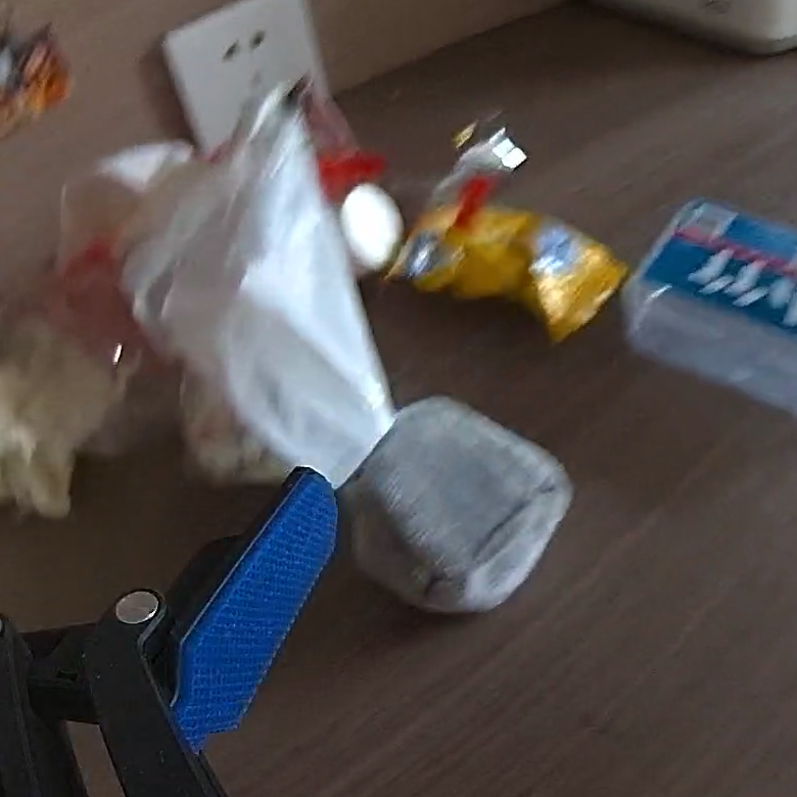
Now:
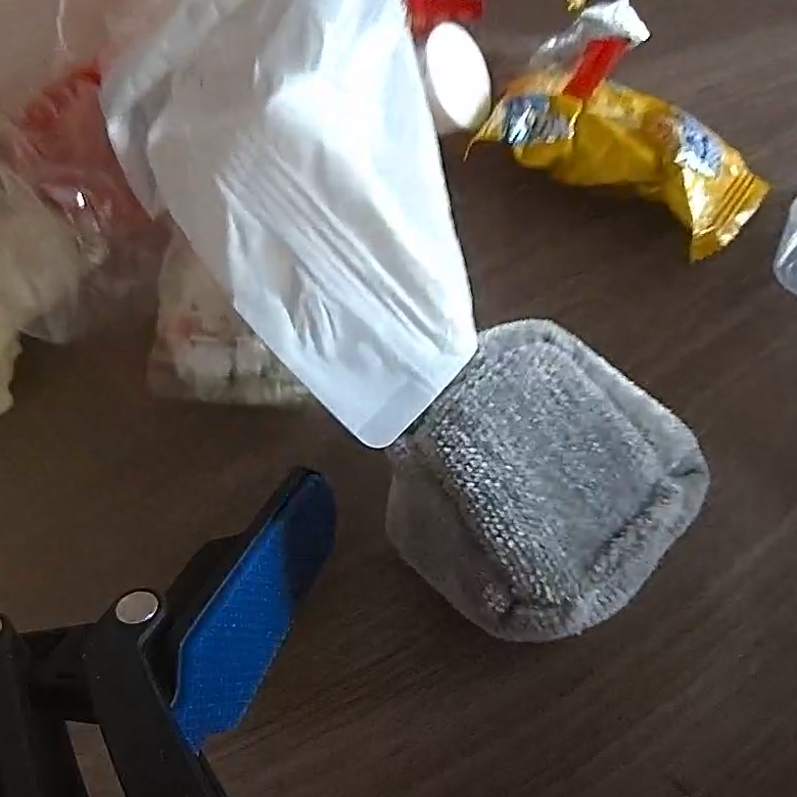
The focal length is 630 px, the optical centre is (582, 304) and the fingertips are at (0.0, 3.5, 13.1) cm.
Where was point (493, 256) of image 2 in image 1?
[408, 362]
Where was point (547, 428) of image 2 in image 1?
[442, 465]
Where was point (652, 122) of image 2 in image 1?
[518, 240]
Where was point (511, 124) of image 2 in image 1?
[413, 260]
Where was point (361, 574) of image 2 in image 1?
[344, 589]
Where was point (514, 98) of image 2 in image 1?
[415, 237]
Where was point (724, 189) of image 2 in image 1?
[580, 281]
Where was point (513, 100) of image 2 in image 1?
[415, 239]
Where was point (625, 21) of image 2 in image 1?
[501, 153]
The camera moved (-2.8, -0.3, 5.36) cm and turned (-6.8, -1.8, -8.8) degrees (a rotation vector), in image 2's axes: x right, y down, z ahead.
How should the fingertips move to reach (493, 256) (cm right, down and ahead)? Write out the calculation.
Same point in image 1: (408, 362)
Lens distortion: too large to triangulate
Depth ≈ 16.4 cm
Right of the camera = (x - centre x) · depth / focal length = (493 - 582) · 16.4 / 630 = -2.3 cm
Down from the camera = (y - centre y) · depth / focal length = (256 - 304) · 16.4 / 630 = -1.2 cm
From the fingertips = (right, down, depth) - fingertips = (-2.3, -1.2, 16.4) - (0.0, 3.5, 13.1) = (-2.3, -4.7, 3.3) cm
Would the fingertips close on that exact spot? no
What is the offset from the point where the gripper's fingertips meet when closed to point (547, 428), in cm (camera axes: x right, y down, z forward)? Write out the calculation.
Same point in image 1: (442, 465)
Lens distortion: small
Without the rotation = (442, 465) rotated by (6.8, 1.8, 8.8) degrees = (449, 366)
Parallax in x = 449 - 547 = -98 px
Pixels from centre = 449 - 582 = -133 px
Depth = (focal length · move right - pixels from centre · move ahead) / parallax = (630 · (-2.8) - (-133) · 5.36) / (-98) = (-1764 - (-712.88)) / (-98) = -1051.12 / (-98) = 10.7 cm
Right of the camera = (x - centre x) · depth / focal length = (547 - 582) · 10.7 / 630 = -0.6 cm
Down from the camera = (y - centre y) · depth / focal length = (428 - 304) · 10.7 / 630 = 2.1 cm
From the fingertips = (right, down, depth) - fingertips = (-0.6, 2.1, 10.7) - (0.0, 3.5, 13.1) = (-0.6, -1.4, -2.4) cm
Would the fingertips close on that exact spot? no
